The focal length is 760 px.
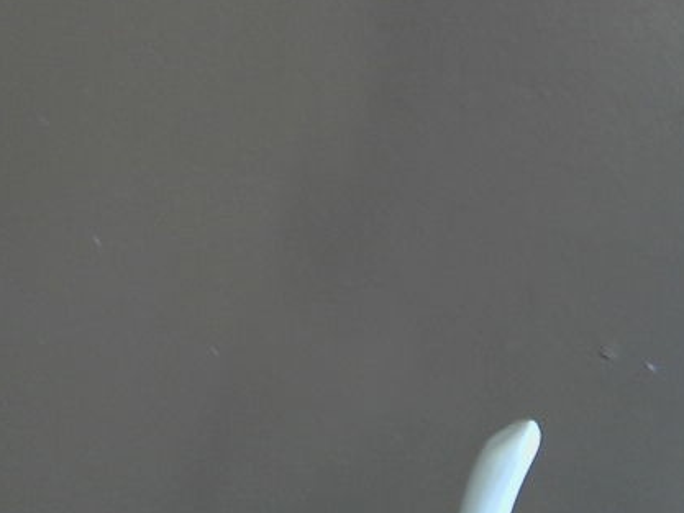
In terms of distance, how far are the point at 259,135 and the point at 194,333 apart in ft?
0.276

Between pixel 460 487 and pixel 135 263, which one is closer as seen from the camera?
pixel 460 487

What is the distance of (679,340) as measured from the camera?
26.6 centimetres

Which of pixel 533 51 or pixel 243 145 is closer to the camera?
pixel 533 51

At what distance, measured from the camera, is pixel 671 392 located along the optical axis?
10.45 inches

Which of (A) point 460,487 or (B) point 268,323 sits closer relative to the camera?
(A) point 460,487

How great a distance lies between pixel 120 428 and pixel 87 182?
102mm

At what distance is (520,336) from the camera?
27.9cm

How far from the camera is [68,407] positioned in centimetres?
31.7

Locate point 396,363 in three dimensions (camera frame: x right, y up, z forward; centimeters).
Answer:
(2.1, -4.1, 28.9)

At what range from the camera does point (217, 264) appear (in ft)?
1.012

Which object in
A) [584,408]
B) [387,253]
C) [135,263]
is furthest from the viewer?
[135,263]

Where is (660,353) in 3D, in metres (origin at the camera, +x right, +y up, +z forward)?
(0.115, -0.035, 0.268)

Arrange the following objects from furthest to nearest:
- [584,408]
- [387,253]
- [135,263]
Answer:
[135,263] > [387,253] > [584,408]

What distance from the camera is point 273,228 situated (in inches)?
11.99

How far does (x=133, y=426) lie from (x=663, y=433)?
204 mm

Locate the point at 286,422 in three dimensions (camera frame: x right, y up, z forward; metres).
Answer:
(-0.022, -0.064, 0.296)

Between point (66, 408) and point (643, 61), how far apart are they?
265mm

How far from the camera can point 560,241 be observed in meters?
0.279

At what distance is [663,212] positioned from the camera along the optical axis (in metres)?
0.272

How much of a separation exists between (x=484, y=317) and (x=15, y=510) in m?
0.207

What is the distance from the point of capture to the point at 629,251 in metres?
0.273
